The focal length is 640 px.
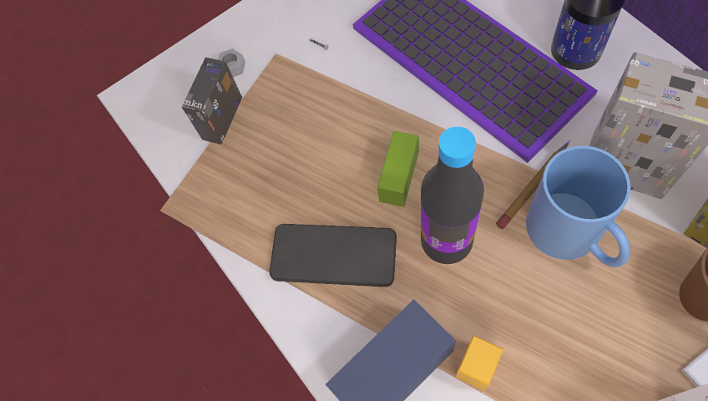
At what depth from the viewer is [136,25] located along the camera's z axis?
2.134 metres

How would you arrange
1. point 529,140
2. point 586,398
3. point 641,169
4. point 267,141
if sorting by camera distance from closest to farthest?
point 586,398
point 641,169
point 529,140
point 267,141

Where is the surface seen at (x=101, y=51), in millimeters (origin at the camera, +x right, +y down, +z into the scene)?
(-833, -491, 2103)

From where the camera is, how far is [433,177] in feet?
1.908

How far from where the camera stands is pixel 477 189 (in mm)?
589

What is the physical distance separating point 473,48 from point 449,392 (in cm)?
42.7

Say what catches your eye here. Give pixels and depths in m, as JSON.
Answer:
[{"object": "box", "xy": [212, 100], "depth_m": 0.760}, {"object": "marker", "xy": [525, 194], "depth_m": 0.737}, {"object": "block", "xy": [479, 362], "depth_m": 0.632}, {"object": "keyboard", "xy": [479, 68], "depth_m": 0.808}]

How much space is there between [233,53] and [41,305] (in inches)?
49.06

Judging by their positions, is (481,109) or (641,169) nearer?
(641,169)

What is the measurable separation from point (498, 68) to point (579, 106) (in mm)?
110

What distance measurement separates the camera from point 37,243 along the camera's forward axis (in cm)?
184.0

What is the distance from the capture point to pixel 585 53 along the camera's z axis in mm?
782

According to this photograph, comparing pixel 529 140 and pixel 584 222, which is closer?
pixel 584 222

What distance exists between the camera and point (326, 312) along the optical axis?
71.7cm

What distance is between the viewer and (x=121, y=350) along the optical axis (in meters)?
1.688

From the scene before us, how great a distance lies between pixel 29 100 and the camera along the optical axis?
80.70 inches

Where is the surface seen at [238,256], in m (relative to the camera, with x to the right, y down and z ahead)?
(-0.137, 0.067, 0.754)

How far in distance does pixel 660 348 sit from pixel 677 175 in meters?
0.184
